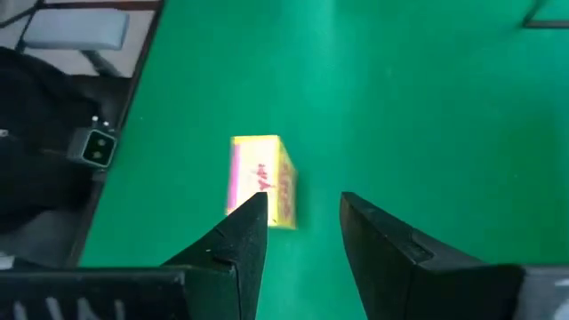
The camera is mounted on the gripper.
Operator: I'm trying to figure out if point [487, 197] or point [182, 142] is closer to the camera. Which?
Robot: Point [487, 197] is in front.
Operator: Between point [93, 237] and point [555, 255], which is further from where the shot was taken?
Robot: Point [93, 237] is farther.
Operator: If I'm looking through this camera, how far away is point [83, 155]?
Robot: 36.1 cm or so.
Operator: Point [336, 140] is how far from the camera?
Robot: About 36.3 cm from the camera.
Operator: Could you estimate how far point [303, 192] is from the camera?
Robot: Close to 35.1 cm.
